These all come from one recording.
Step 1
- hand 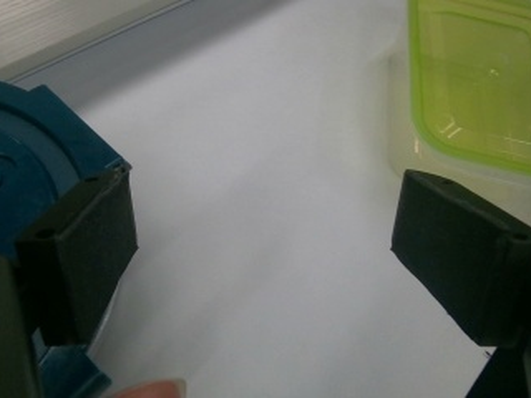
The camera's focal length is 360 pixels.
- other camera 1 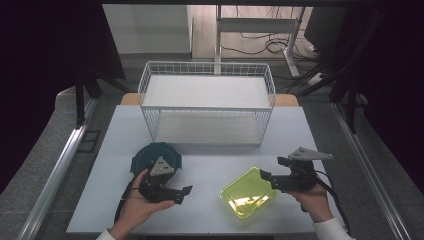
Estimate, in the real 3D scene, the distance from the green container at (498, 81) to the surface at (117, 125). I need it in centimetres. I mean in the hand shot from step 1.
23.2 cm.

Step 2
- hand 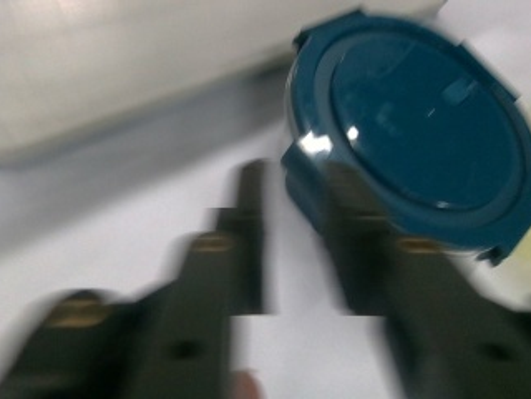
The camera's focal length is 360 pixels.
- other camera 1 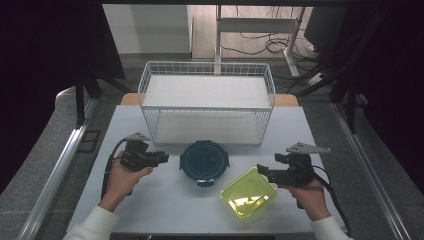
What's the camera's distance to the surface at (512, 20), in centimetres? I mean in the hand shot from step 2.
39.2 cm.

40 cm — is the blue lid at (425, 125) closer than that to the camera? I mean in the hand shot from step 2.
Yep.

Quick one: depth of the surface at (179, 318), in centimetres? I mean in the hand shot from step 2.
5.9 cm.

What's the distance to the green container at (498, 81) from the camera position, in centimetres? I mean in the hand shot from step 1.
22.3 cm.

